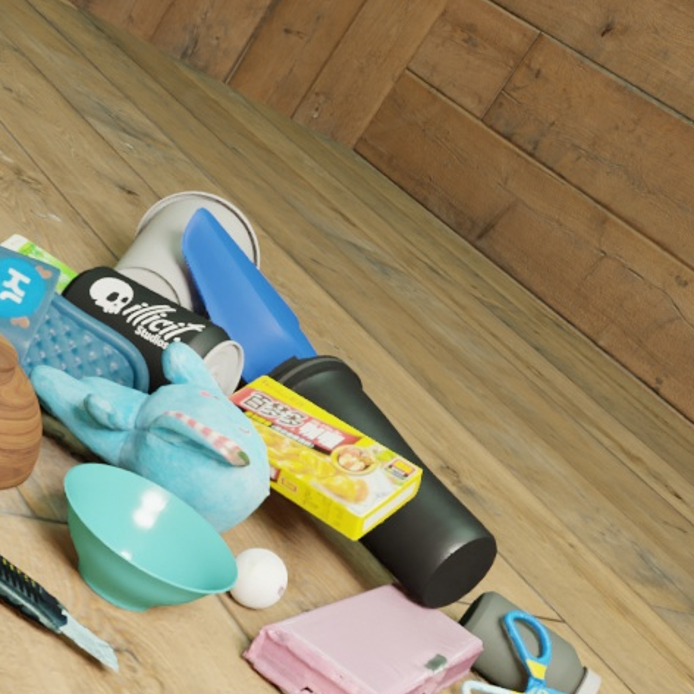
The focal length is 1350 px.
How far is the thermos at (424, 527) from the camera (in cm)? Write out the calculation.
Edge pixels: (279, 364), (471, 591)
Real size across the view: about 23.0 cm
Size in pixels = sqrt((471 - 279)^2 + (591 - 364)^2) = 297 px
Depth = focal length * real size / size in pixels = 1350 * 23.0 / 297 = 104.5 cm
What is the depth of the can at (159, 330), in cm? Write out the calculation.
Edge pixels: (63, 291), (240, 383)
Real size across the view: about 16.2 cm
Size in pixels = sqrt((240 - 63)^2 + (383 - 291)^2) = 199 px
Depth = focal length * real size / size in pixels = 1350 * 16.2 / 199 = 109.9 cm
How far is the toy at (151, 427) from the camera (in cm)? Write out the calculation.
Edge pixels: (42, 364), (219, 530)
Real size across the view: about 16.8 cm
Size in pixels = sqrt((219 - 42)^2 + (530 - 364)^2) = 243 px
Depth = focal length * real size / size in pixels = 1350 * 16.8 / 243 = 93.3 cm
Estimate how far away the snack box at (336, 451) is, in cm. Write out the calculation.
Edge pixels: (230, 398), (406, 504)
Real size across the view: about 14.9 cm
Size in pixels = sqrt((406 - 230)^2 + (504 - 398)^2) = 205 px
Depth = focal length * real size / size in pixels = 1350 * 14.9 / 205 = 98.1 cm
